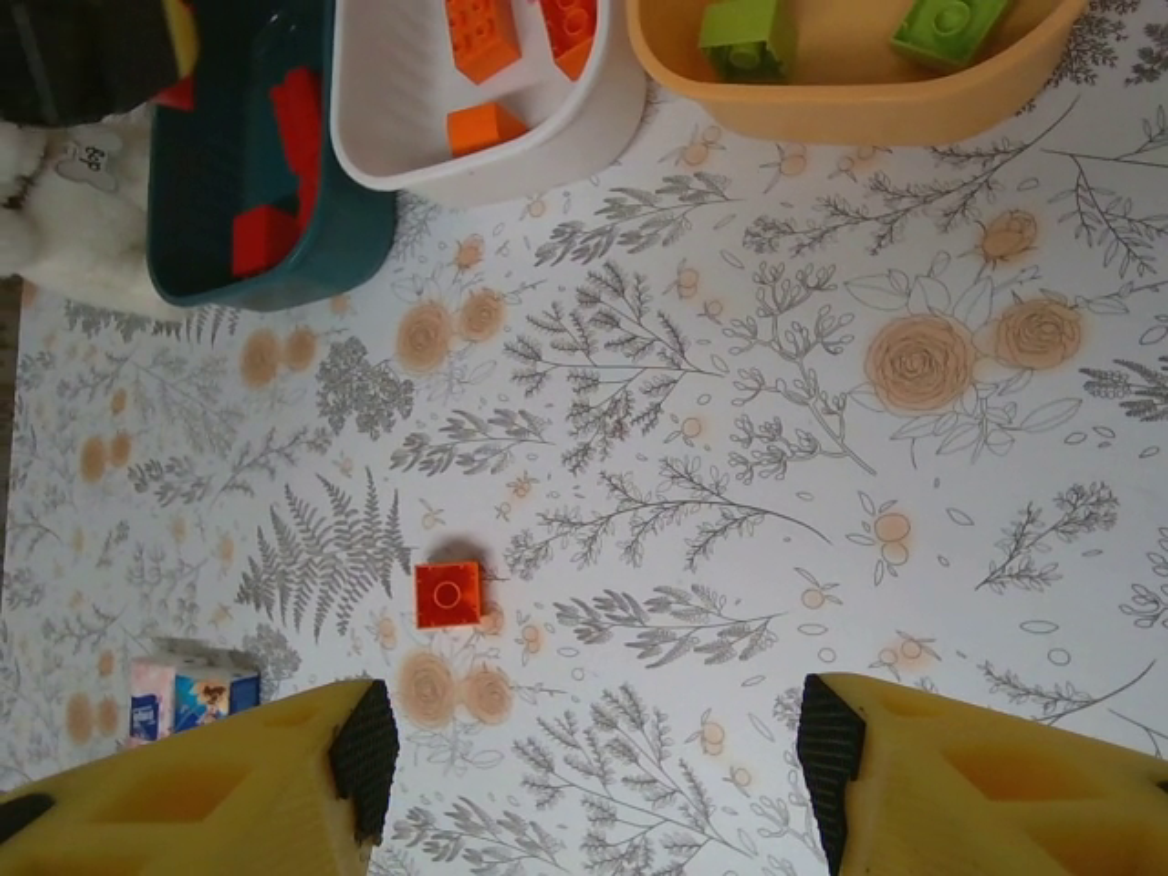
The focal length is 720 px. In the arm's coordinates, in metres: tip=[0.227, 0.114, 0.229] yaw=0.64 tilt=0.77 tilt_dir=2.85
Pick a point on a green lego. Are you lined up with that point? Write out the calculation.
Green lego: at (938, 35)
Going straight down, the gripper lands at: (872, 597)
Offset right in the picture ~ 0.045 m
Offset up in the picture ~ 0.212 m
Picture right, in the arm's axes = (cos(yaw), sin(yaw)) = (cos(0.64), sin(0.64)) = (0.802, 0.597)
Picture up, in the arm's axes = (-sin(yaw), cos(yaw)) = (-0.597, 0.802)
Move = offset right * picture right + offset up * picture up = 0.045 * (0.802, 0.597) + 0.212 * (-0.597, 0.802) = (-0.090, 0.197) m
New position = tip + move = (0.227, 0.114) + (-0.090, 0.197) = (0.137, 0.311) m
Distance to move = sqrt((-0.090)**2 + 0.197**2) = 0.217 m
Lined up (within 0.02 m)? 0.217 >= 0.02, so no
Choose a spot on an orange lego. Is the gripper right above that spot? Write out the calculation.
Orange lego: at (484, 41)
Going straight down, the gripper lands at: (872, 597)
Offset right in the picture ~ -0.167 m
Offset up in the picture ~ 0.289 m
Picture right, in the arm's axes = (cos(yaw), sin(yaw)) = (cos(0.64), sin(0.64)) = (0.802, 0.597)
Picture up, in the arm's axes = (-sin(yaw), cos(yaw)) = (-0.597, 0.802)
Move = offset right * picture right + offset up * picture up = -0.167 * (0.802, 0.597) + 0.289 * (-0.597, 0.802) = (-0.306, 0.132) m
New position = tip + move = (0.227, 0.114) + (-0.306, 0.132) = (-0.079, 0.246) m
Distance to move = sqrt((-0.306)**2 + 0.132**2) = 0.333 m
Lined up (within 0.02 m)? 0.333 >= 0.02, so no
